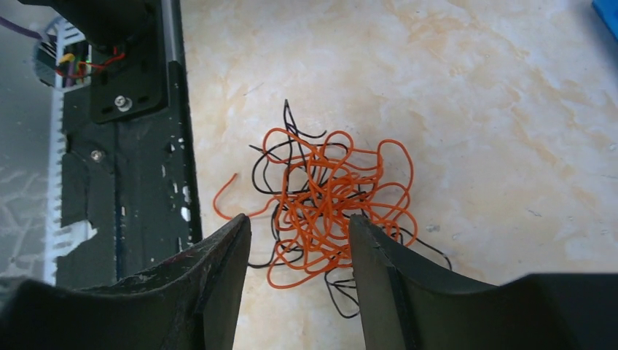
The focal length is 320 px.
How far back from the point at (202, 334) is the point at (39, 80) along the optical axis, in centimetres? 23.0cm
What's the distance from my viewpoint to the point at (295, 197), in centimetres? 23.0cm
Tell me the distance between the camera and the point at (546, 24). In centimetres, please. 23.8cm
